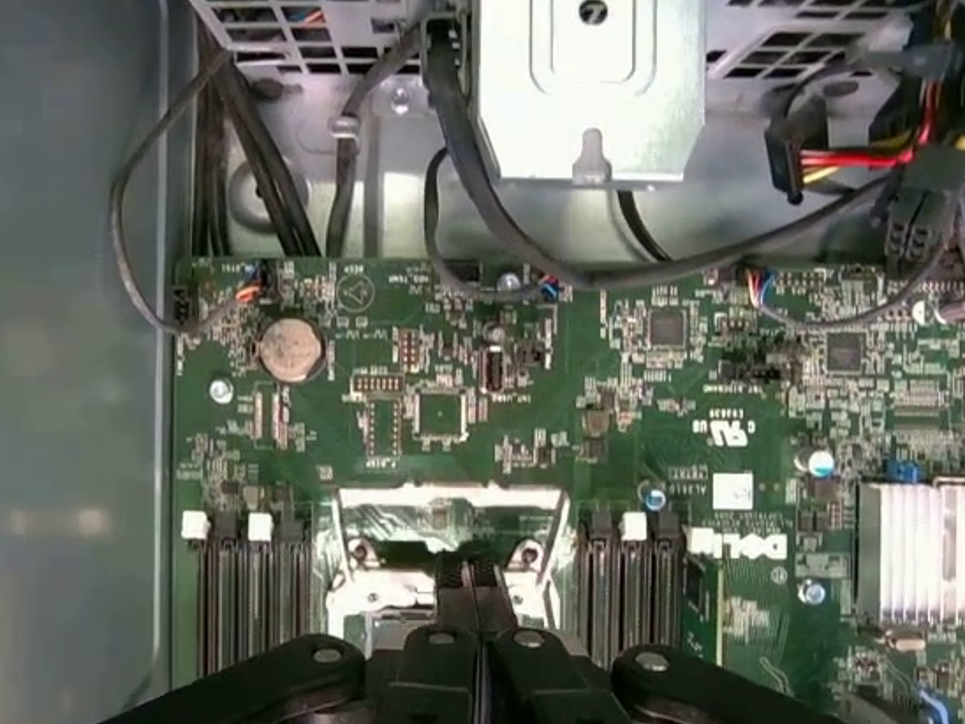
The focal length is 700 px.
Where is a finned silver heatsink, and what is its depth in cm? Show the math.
Pixel: (920, 531)
Endpoints: (919, 485), (919, 622)
Size in pixels = 622 - 485 = 137 px
Actual size ≈ 4.5 cm
Distance = focal length × actual size / size in pixels = 700 × 4.5 / 137 = 23.0 cm
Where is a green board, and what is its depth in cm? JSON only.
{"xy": [599, 398], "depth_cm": 23.2}
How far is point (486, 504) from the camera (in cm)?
22.6
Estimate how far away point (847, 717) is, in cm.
20.8
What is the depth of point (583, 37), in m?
0.15
